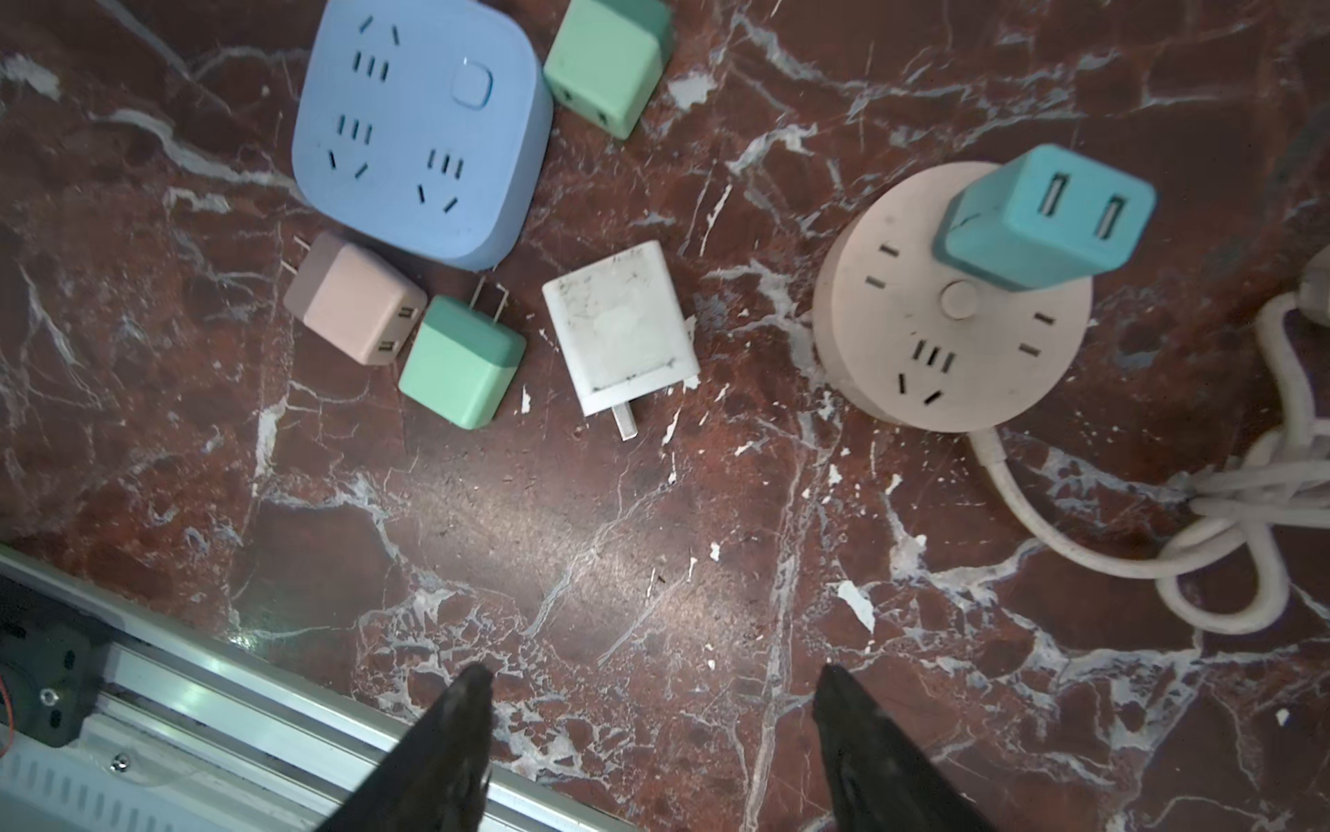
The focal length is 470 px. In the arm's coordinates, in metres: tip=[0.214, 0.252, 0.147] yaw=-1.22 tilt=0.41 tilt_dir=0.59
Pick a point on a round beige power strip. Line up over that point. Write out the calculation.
Round beige power strip: at (944, 351)
Going straight down, the gripper lands at: (671, 506)
Gap right in the picture ≈ 0.113 m
Gap up in the picture ≈ 0.069 m
Picture right, in the arm's axes = (cos(yaw), sin(yaw)) = (cos(-1.22), sin(-1.22)) = (0.344, -0.939)
Picture up, in the arm's axes = (-sin(yaw), cos(yaw)) = (0.939, 0.344)
Move = gap right × picture right + gap up × picture up = 0.113 × (0.344, -0.939) + 0.069 × (0.939, 0.344) = (0.104, -0.082) m
New position = tip + move = (0.214, 0.252) + (0.104, -0.082) = (0.318, 0.170) m
Distance to move = √(0.104² + (-0.082)²) = 0.132 m
Lined up already (within 0.02 m)? 0.132 ≥ 0.02, so no
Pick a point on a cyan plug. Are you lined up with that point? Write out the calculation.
Cyan plug: at (1046, 223)
Going straight down, the gripper lands at: (671, 506)
Gap right in the picture ≈ 0.118 m
Gap up in the picture ≈ 0.103 m
Picture right, in the arm's axes = (cos(yaw), sin(yaw)) = (cos(-1.22), sin(-1.22)) = (0.344, -0.939)
Picture up, in the arm's axes = (-sin(yaw), cos(yaw)) = (0.939, 0.344)
Move = gap right × picture right + gap up × picture up = 0.118 × (0.344, -0.939) + 0.103 × (0.939, 0.344) = (0.137, -0.075) m
New position = tip + move = (0.214, 0.252) + (0.137, -0.075) = (0.351, 0.177) m
Distance to move = √(0.137² + (-0.075)²) = 0.156 m
Lined up (within 0.02 m)? 0.156 ≥ 0.02, so no
